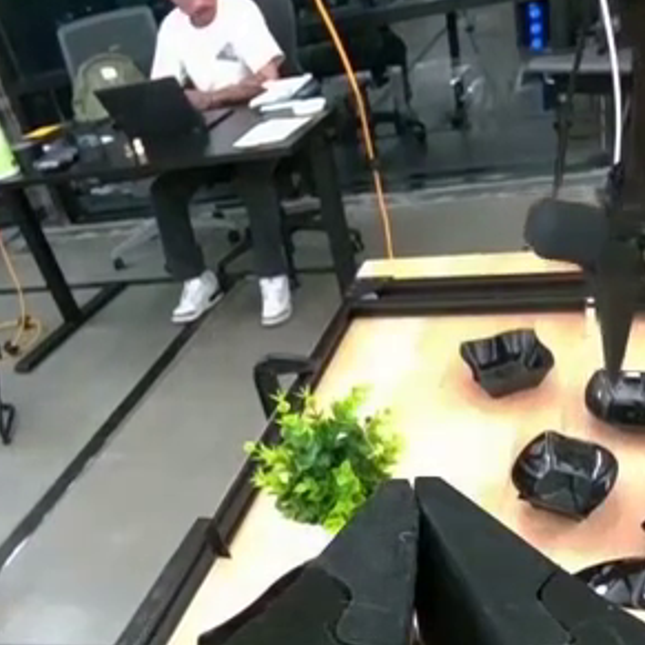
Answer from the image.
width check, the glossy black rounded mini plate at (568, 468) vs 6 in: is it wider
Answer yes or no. no
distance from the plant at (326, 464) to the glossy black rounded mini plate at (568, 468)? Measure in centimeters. 20.7 cm
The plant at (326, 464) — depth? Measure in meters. 0.547 m
